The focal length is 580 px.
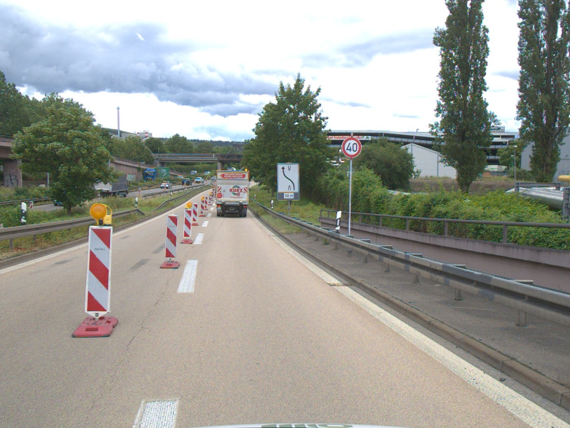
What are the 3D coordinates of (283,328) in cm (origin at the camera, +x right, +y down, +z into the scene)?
(-3, 144, 762)

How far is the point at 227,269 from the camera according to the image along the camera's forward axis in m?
14.4

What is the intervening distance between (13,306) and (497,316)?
7.14 meters

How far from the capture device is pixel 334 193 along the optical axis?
170ft

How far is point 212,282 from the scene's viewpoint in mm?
12036

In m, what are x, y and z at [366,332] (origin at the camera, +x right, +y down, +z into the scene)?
(1.06, 1.46, 7.46)

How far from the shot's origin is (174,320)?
7.93 meters

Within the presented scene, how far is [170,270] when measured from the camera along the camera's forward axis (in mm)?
13930

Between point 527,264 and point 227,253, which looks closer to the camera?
point 527,264

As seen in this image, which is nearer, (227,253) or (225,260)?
(225,260)

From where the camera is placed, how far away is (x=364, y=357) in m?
6.18

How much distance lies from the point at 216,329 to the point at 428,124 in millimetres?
62212

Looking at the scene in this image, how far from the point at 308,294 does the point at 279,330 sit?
3.15m

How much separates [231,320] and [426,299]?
3.31 metres

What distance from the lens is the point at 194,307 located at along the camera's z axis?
9013 mm

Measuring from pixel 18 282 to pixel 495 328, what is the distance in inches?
356

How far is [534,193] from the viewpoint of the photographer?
3395cm

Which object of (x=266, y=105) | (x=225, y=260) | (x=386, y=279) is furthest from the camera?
(x=266, y=105)

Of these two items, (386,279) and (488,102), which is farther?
(488,102)

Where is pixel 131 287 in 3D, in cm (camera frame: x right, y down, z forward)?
(-294, 134, 1103)

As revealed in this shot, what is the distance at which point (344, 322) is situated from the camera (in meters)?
8.06

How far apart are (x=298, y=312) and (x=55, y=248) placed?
474 inches

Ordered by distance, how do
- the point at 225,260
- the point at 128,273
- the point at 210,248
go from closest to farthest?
the point at 128,273 < the point at 225,260 < the point at 210,248
